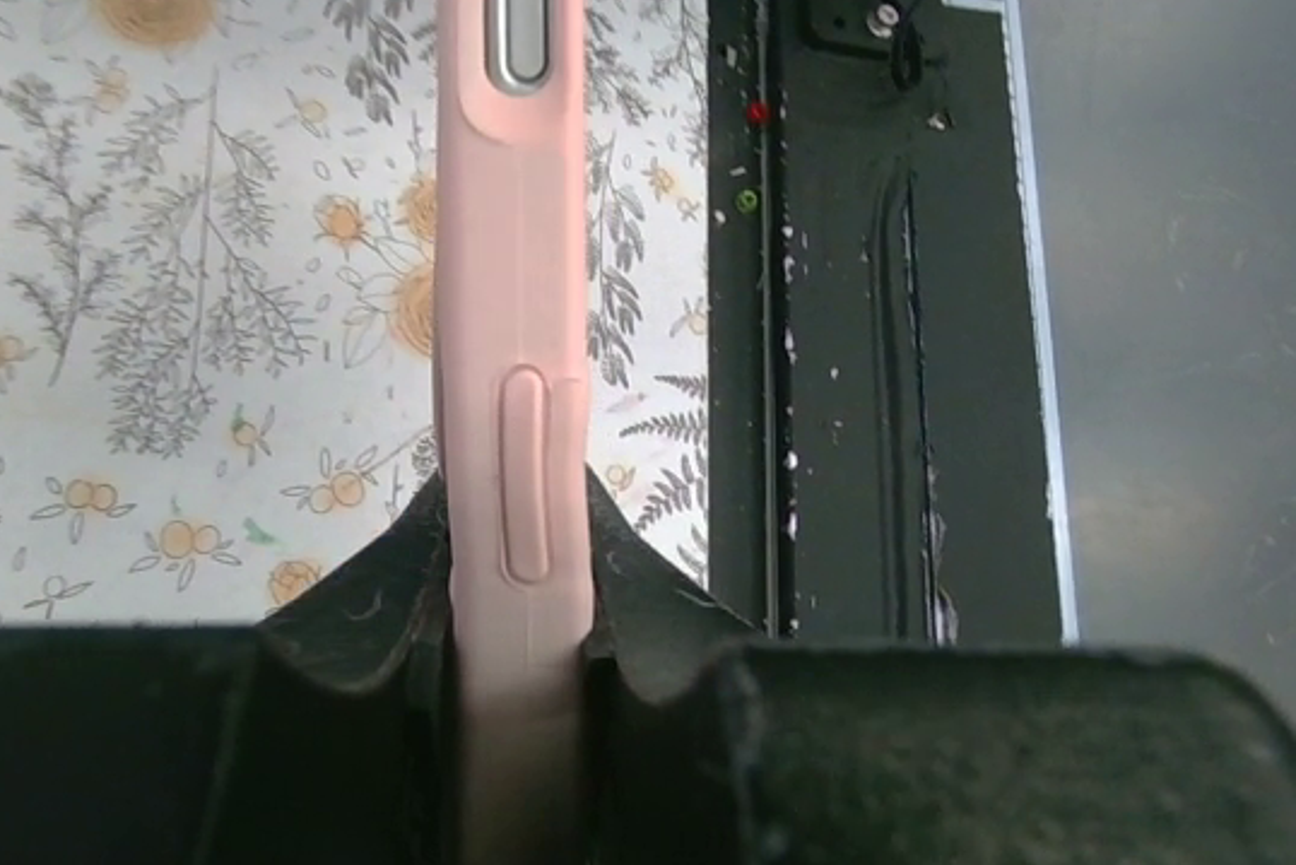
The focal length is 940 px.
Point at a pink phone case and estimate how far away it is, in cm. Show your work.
Pixel: (514, 254)
Edges: (434, 349), (586, 348)
Size in pixels = sqrt((586 - 434)**2 + (349 - 348)**2) = 152 px
Real size ~ 1.2 cm
Distance = focal length * real size / size in pixels = 940 * 1.2 / 152 = 7.4 cm
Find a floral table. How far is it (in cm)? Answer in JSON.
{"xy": [119, 254], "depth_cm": 34.6}
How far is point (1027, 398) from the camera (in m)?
0.407
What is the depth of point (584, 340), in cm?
7.7
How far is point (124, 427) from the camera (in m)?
0.332
